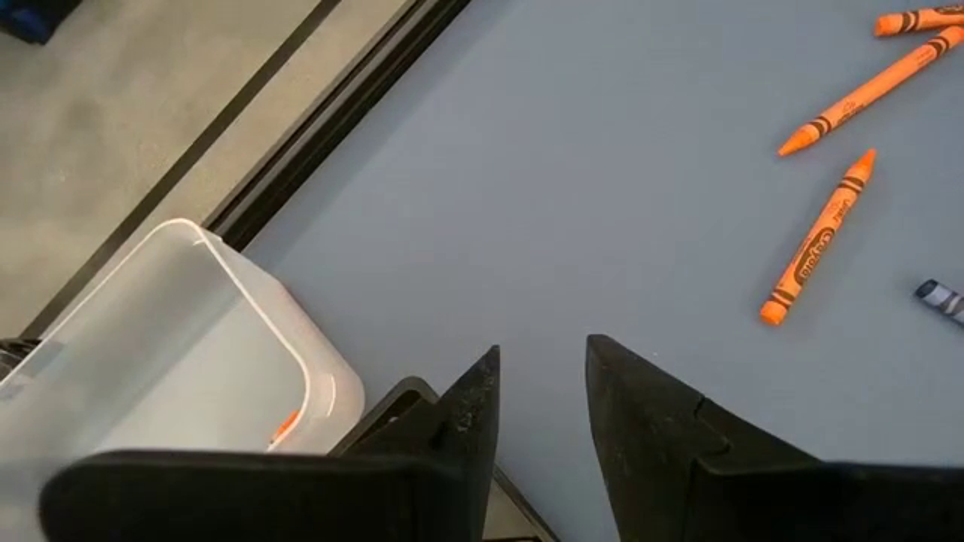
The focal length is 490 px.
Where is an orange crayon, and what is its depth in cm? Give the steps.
Position in the image: (788, 288)
Edge pixels: (766, 323), (874, 149)
Apparent size = sqrt((874 - 766)^2 + (323 - 149)^2) = 205 px
Actual size: about 9.2 cm
Depth = focal length * actual size / apparent size = 490 * 9.2 / 205 = 22.0 cm
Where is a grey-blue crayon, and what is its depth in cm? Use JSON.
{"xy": [936, 294], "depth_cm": 19.2}
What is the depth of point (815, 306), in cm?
20.7
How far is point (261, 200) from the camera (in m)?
0.291
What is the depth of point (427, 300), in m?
0.257
